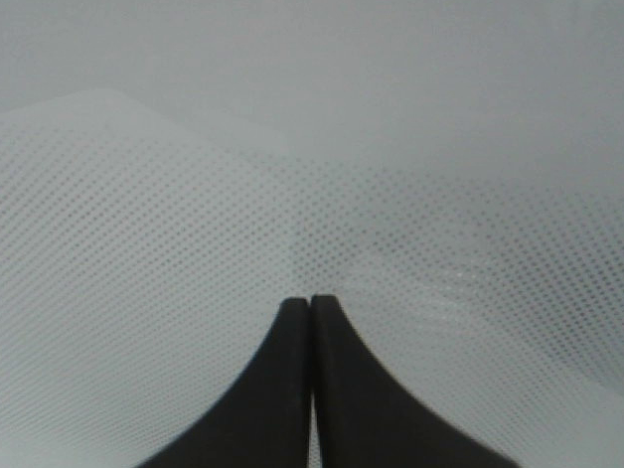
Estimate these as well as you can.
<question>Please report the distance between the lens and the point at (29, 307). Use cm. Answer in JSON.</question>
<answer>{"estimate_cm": 22.4}</answer>
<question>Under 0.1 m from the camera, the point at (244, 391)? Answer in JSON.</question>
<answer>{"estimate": true}</answer>
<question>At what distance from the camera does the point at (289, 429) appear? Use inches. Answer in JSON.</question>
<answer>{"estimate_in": 2.7}</answer>
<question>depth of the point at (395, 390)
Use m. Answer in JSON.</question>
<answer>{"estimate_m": 0.080}</answer>
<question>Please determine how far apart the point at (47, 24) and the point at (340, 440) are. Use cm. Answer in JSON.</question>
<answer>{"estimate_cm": 16.4}</answer>
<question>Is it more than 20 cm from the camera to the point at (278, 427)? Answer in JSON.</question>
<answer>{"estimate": false}</answer>
